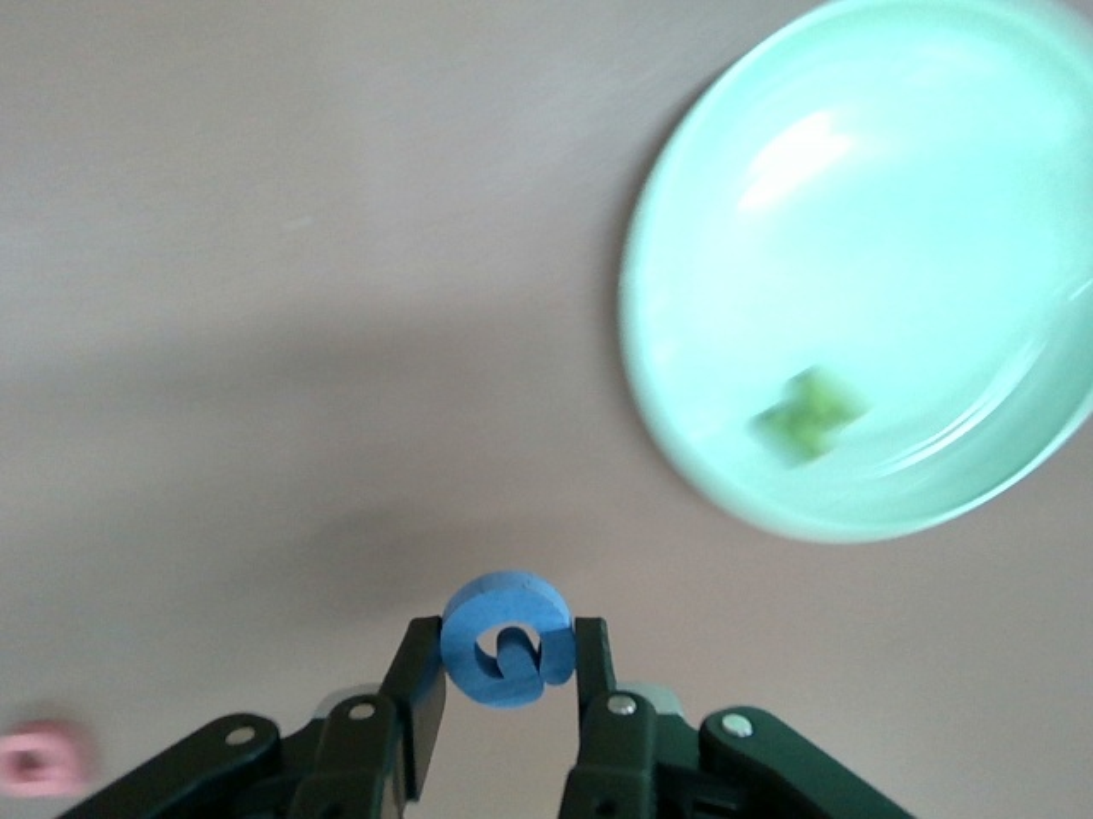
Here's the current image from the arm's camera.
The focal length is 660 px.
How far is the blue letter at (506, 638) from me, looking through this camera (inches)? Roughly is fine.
6 inches
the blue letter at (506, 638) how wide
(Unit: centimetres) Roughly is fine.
3 centimetres
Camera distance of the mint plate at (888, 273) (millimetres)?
259 millimetres
